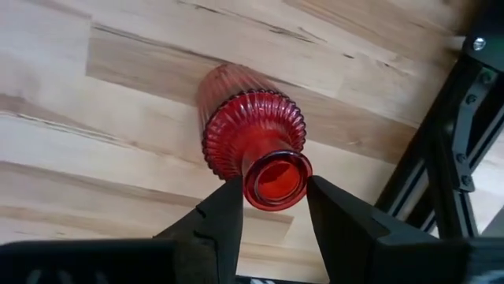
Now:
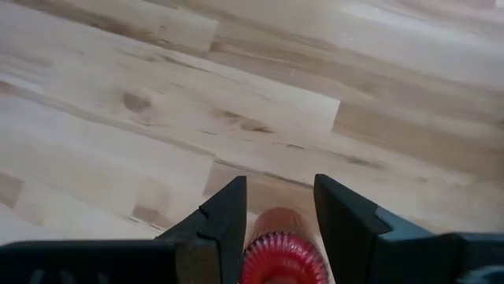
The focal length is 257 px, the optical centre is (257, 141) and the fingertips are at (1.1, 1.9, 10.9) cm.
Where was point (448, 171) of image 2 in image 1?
[376, 47]
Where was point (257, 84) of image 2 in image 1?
out of view
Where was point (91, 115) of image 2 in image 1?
out of view
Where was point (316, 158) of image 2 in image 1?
[232, 27]
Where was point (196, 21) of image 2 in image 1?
out of view
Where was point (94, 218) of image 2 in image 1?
out of view
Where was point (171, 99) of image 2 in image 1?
out of view
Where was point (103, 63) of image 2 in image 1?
out of view
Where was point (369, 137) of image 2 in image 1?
[299, 0]
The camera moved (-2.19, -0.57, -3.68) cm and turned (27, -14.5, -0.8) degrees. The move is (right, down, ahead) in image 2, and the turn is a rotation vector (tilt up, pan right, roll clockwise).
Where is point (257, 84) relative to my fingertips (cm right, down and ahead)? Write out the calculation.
Same point in image 1: out of view, so can't triangulate
Estimated depth ≈ 26.1 cm
Right of the camera = (x - centre x) × depth / focal length = (257 - 257) × 26.1 / 257 = 0.0 cm
Down from the camera = (y - centre y) × depth / focal length = (84 - 141) × 26.1 / 257 = -5.8 cm
From the fingertips = (right, down, depth) - fingertips = (0.0, -5.8, 26.1) - (1.1, 1.9, 10.9) = (-1.1, -7.7, 15.2) cm
Is that point where the fingertips would close? no
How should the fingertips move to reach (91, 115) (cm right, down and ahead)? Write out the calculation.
Same point in image 1: out of view, so can't triangulate
Estimated depth ≈ 27.3 cm
Right of the camera ≈ -17.8 cm
Down from the camera ≈ -2.8 cm
From the fingertips = (right, down, depth) - fingertips = (-17.8, -2.8, 27.3) - (1.1, 1.9, 10.9) = (-18.9, -4.7, 16.4) cm
Is that point where the fingertips would close? no
